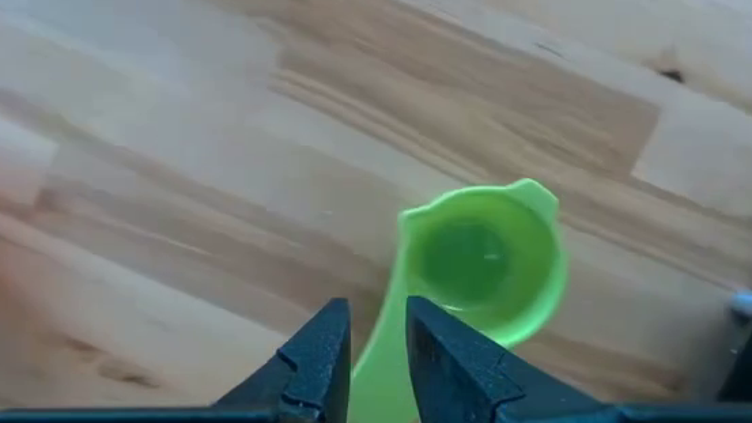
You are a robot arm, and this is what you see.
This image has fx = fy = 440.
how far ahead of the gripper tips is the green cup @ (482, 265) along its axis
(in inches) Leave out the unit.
3.1
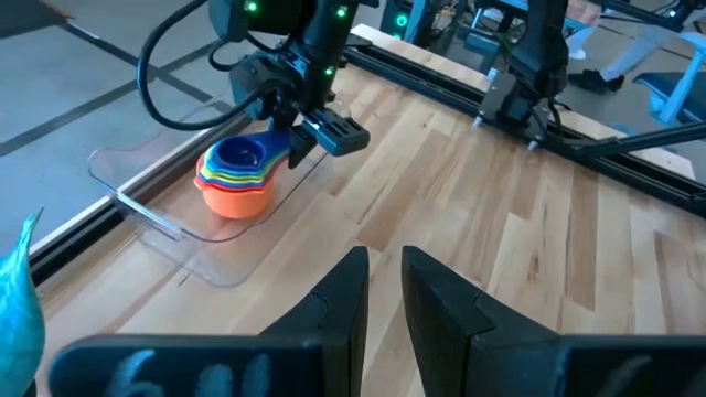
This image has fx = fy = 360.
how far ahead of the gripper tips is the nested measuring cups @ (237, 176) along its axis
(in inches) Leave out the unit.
10.7
